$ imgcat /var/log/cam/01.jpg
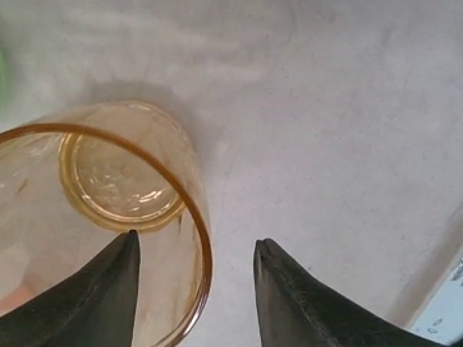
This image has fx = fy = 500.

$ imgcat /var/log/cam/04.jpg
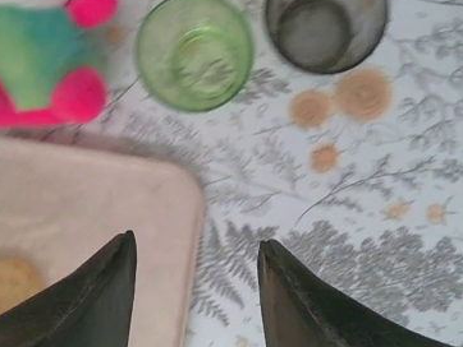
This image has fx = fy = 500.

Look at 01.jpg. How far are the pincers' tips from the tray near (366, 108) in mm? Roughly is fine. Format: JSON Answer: {"estimate_mm": 111}
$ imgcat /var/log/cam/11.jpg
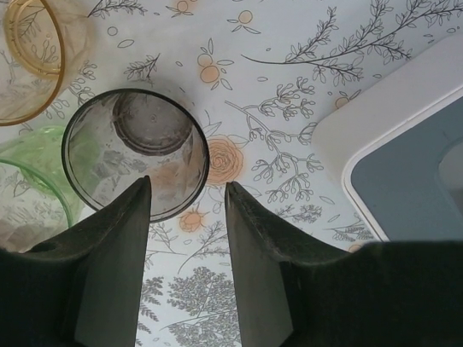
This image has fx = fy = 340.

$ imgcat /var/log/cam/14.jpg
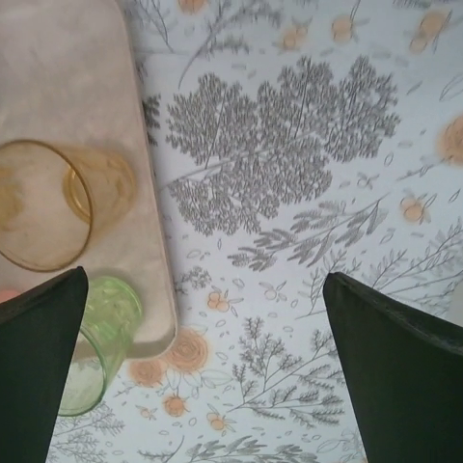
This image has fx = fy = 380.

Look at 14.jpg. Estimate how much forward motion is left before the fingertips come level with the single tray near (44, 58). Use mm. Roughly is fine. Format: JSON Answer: {"estimate_mm": 177}
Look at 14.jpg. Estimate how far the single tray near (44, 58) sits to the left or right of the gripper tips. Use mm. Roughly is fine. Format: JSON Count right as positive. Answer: {"right_mm": -114}
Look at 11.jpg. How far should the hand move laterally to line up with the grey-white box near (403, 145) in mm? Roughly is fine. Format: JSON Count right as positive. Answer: {"right_mm": 116}
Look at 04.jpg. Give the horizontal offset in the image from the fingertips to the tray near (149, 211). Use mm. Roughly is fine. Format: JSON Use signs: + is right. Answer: {"right_mm": -41}
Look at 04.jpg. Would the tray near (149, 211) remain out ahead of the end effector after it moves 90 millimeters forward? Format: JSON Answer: {"estimate": true}
